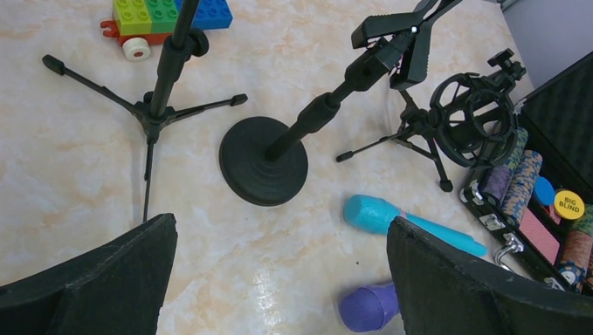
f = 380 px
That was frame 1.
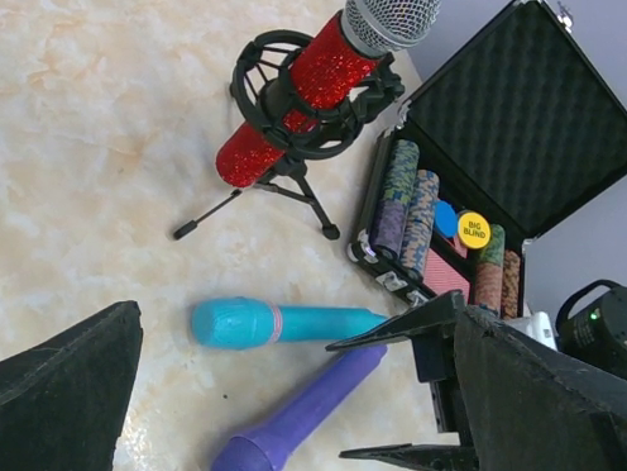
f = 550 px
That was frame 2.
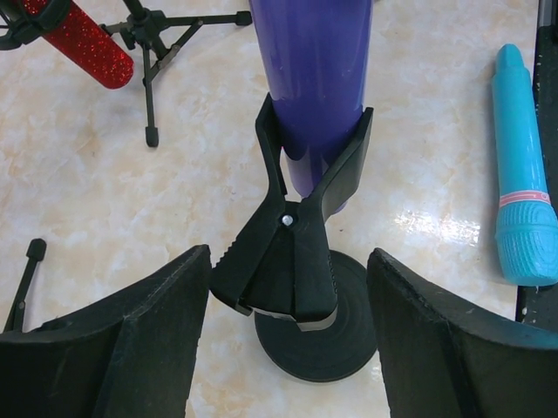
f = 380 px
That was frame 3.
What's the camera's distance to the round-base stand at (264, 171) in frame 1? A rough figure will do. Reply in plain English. The round-base stand at (264, 171) in frame 1 sits about 43 centimetres away.
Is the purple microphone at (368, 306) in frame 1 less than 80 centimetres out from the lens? yes
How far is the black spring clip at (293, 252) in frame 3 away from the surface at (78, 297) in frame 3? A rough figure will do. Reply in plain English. Roughly 33 centimetres.
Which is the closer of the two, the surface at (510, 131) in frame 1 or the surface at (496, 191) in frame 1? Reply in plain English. the surface at (510, 131) in frame 1
